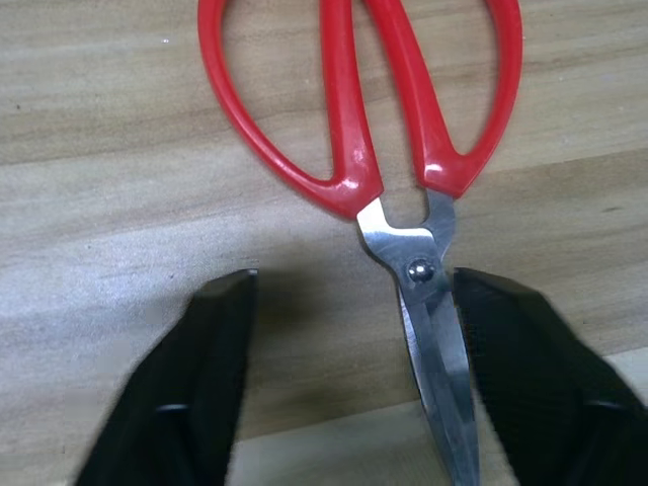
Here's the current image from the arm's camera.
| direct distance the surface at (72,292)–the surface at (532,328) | 10.8 centimetres. |
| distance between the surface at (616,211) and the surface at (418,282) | 6.8 centimetres. |
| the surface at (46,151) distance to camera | 10.4 centimetres. |
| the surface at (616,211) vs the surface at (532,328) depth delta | 4.7 centimetres. |
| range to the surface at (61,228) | 10.3 centimetres. |
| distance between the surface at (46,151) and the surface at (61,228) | 2.1 centimetres. |
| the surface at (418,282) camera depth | 10.8 centimetres. |
